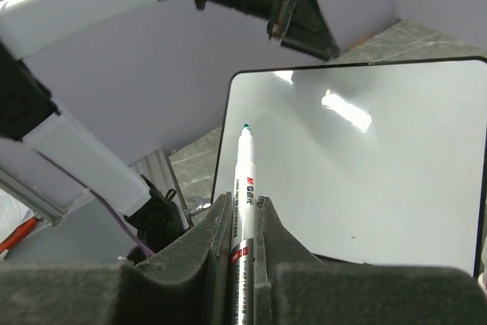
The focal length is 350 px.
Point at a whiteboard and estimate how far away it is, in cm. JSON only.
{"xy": [369, 130], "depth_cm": 50.4}
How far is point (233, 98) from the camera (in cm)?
63.9
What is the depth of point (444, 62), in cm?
46.5
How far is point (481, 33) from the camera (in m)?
0.71
